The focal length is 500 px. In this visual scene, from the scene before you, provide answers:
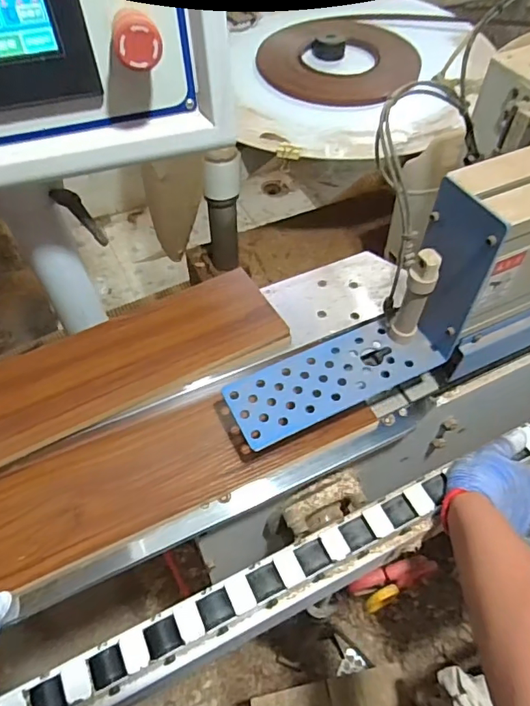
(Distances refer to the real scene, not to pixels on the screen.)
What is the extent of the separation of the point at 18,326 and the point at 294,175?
4.960 ft

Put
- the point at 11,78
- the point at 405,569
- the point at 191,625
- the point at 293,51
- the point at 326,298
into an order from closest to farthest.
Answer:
the point at 11,78 < the point at 191,625 < the point at 405,569 < the point at 326,298 < the point at 293,51

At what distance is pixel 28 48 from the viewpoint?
0.382 metres

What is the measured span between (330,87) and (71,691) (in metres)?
1.094

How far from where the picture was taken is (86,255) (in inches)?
85.84

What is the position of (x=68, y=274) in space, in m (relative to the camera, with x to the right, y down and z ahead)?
(-0.242, -0.097, 0.619)

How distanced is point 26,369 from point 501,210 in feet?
1.636

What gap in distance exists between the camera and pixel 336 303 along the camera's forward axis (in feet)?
2.094

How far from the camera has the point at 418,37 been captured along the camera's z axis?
43.24 inches

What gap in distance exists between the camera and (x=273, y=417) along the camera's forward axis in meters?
0.499

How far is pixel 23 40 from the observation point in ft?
1.241

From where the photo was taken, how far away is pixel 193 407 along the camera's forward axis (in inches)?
22.15

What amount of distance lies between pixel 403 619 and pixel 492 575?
41.39 inches

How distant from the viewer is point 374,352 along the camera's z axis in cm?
54.2

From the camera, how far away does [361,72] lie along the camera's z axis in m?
1.075

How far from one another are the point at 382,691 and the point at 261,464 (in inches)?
28.93

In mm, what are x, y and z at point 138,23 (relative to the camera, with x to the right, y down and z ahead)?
(-91, -238, 363)

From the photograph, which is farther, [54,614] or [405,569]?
[54,614]

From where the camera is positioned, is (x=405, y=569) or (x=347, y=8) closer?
(x=405, y=569)

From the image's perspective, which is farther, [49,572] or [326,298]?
[326,298]

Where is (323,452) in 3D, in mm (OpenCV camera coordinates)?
(63, 109, 549)

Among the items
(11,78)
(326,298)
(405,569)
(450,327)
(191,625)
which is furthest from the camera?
(326,298)

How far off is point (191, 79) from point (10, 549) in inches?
18.05
